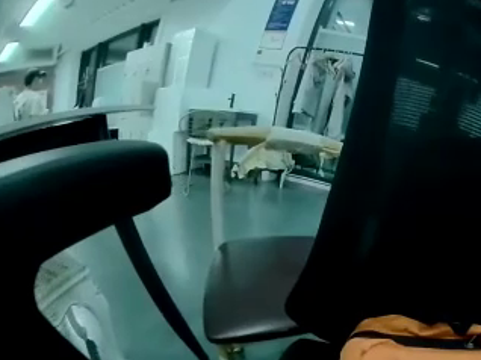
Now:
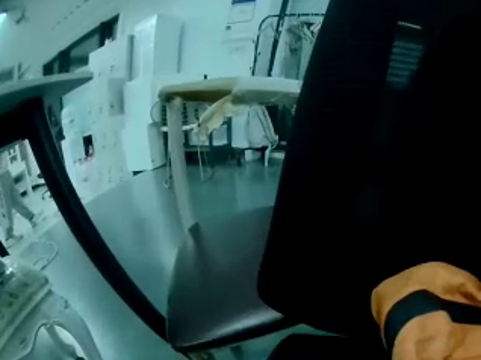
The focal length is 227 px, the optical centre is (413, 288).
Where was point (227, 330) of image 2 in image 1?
[252, 330]
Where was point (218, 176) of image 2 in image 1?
[234, 191]
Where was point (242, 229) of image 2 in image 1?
[264, 252]
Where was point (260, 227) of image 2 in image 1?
[279, 253]
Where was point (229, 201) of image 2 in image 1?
[242, 217]
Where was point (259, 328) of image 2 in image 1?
[278, 332]
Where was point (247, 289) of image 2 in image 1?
[269, 302]
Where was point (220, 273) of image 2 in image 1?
[246, 287]
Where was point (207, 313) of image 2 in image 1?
[237, 317]
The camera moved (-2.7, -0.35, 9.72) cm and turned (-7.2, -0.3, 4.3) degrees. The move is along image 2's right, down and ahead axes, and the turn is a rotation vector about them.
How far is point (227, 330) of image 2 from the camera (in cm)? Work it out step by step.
In image 1: (252, 330)
Lens distortion: too large to triangulate
Depth by eye ~ 21.9 cm
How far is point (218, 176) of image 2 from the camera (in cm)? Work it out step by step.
In image 1: (234, 191)
Lens distortion: too large to triangulate
Depth by eye ~ 157.7 cm
